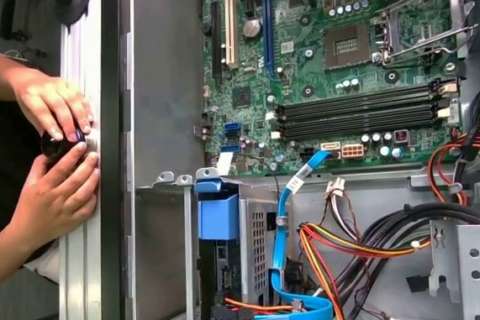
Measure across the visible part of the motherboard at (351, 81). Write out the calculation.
True span ≈ 24.5 cm
Opposite edges: (204, 81), (459, 81)
Span in the image = 459 − 204 = 255 px
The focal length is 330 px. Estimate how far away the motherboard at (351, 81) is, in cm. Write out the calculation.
Distance = focal length × true span ÷ span in the image = 330 × 24.5 ÷ 255 = 31.7 cm
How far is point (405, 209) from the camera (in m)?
0.255
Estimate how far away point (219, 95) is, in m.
0.379
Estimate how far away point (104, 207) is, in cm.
24.4
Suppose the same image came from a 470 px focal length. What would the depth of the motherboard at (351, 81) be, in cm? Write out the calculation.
Distance = focal length × true span ÷ span in the image = 470 × 24.5 ÷ 255 = 45.2 cm
